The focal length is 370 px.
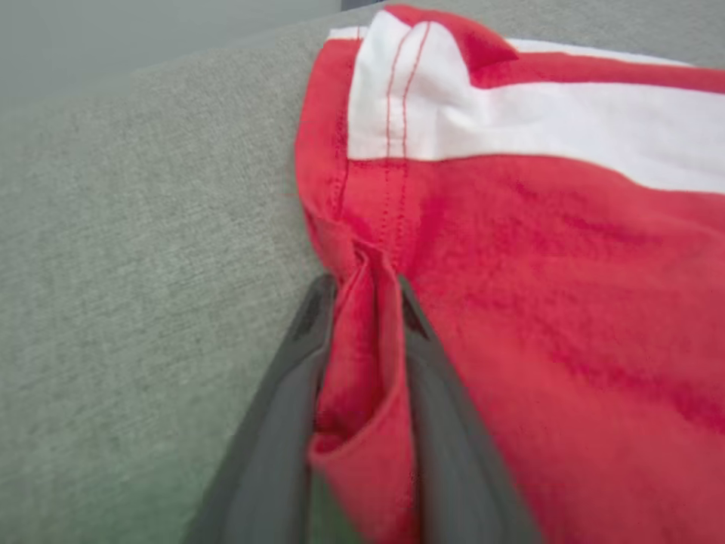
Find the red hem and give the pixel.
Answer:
[360,355]

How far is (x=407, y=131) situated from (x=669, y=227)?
0.08m

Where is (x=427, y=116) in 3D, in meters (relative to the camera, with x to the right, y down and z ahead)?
(0.019, -0.046, 0.108)

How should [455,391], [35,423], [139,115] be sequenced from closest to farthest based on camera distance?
[455,391], [35,423], [139,115]

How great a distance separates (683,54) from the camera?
0.14 metres

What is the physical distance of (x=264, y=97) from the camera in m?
0.13

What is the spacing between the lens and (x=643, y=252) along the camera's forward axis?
0.309 feet

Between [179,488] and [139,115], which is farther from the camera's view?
[139,115]

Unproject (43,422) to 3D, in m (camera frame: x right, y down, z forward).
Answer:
(-0.078, 0.037, 0.090)

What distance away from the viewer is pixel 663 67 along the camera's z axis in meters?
0.12

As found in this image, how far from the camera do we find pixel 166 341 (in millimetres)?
97

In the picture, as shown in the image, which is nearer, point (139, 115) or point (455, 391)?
point (455, 391)

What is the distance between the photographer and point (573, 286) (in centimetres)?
9.2

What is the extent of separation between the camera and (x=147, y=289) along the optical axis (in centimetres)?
10.2

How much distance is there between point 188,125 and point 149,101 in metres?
0.02

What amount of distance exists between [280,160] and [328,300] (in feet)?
0.18

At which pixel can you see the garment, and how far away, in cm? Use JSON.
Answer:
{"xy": [606, 303], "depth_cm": 8.9}

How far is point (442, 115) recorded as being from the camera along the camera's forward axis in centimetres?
10.8

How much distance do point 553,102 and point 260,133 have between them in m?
0.10
